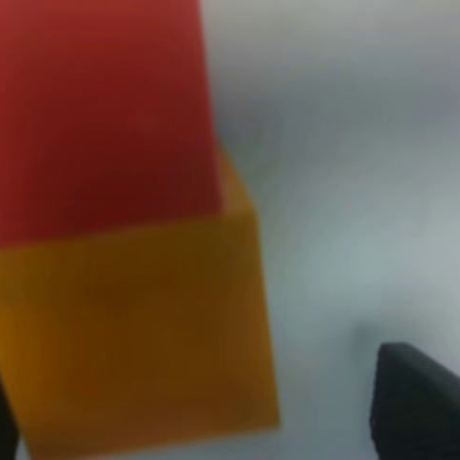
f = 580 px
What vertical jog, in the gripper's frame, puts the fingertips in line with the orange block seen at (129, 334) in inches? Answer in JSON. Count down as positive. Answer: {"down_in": -0.9}
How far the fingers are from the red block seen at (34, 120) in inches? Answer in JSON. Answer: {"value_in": 2.6}
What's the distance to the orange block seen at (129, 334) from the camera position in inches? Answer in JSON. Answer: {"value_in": 3.7}
